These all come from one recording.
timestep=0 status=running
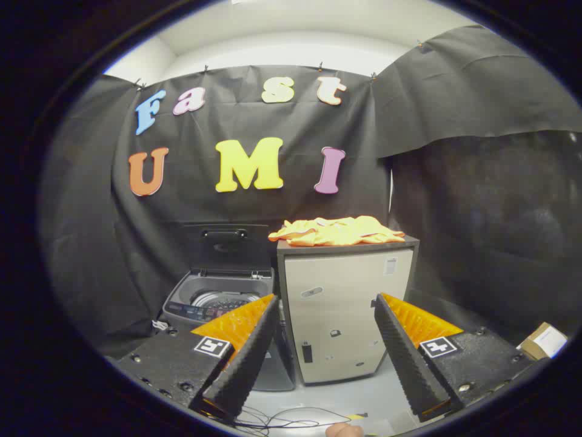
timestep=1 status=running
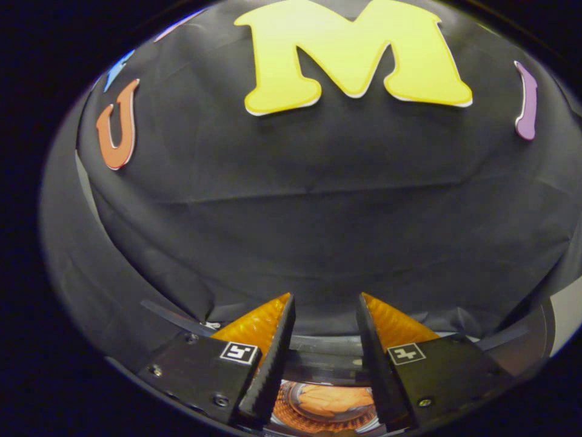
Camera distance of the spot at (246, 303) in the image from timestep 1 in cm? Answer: About 78.6 centimeters
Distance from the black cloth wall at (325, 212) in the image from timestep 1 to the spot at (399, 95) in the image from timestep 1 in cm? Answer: About 28.8 centimeters
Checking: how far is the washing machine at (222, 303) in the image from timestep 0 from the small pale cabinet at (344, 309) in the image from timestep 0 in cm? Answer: About 48.9 centimeters
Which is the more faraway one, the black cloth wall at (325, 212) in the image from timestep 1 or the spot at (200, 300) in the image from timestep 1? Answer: The spot at (200, 300) in the image from timestep 1
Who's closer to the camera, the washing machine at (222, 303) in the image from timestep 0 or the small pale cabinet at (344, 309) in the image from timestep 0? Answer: The small pale cabinet
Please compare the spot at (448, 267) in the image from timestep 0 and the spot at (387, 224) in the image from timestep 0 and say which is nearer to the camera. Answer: The spot at (448, 267) in the image from timestep 0
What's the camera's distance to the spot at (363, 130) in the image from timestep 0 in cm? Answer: About 100.8 centimeters
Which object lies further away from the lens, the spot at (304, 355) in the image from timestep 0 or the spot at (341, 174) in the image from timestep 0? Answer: The spot at (341, 174) in the image from timestep 0
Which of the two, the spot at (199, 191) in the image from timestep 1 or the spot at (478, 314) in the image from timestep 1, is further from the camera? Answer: The spot at (478, 314) in the image from timestep 1
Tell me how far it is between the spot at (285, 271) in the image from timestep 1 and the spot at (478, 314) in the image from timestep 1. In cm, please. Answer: About 101.5 centimeters
